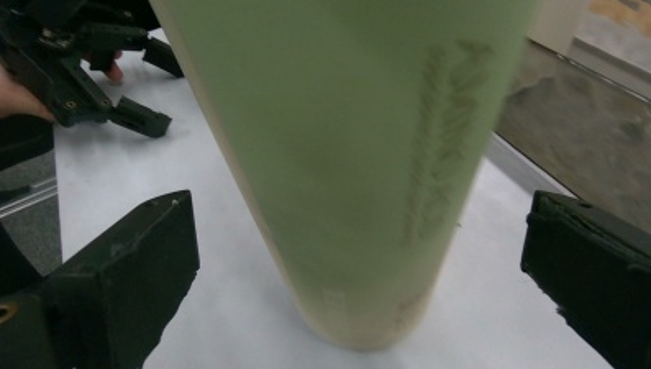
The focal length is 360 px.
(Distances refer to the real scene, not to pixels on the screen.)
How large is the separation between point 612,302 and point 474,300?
13.4 centimetres

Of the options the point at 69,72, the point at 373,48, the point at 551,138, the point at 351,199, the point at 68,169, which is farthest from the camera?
the point at 68,169

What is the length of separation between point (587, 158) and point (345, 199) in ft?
0.618

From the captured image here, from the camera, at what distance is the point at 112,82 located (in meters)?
0.356

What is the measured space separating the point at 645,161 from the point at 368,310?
15.8 cm

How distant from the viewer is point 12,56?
0.249 meters

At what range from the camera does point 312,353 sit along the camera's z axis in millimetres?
184

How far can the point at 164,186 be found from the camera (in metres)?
0.265

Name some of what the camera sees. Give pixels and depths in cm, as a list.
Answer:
- green bottle (350, 151): 6.8 cm

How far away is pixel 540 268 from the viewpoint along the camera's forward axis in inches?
3.32

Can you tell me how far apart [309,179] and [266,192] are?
15 mm

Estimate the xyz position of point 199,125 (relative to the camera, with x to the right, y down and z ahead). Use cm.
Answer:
(-10.7, -5.0, 30.3)

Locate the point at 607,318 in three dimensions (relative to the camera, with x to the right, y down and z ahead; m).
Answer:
(0.054, 0.026, 0.068)

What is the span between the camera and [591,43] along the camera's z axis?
314 mm

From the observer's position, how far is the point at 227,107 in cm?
7.0

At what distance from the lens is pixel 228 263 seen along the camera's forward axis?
22.0 centimetres

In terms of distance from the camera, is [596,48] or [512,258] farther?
[596,48]

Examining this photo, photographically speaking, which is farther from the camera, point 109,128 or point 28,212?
point 28,212
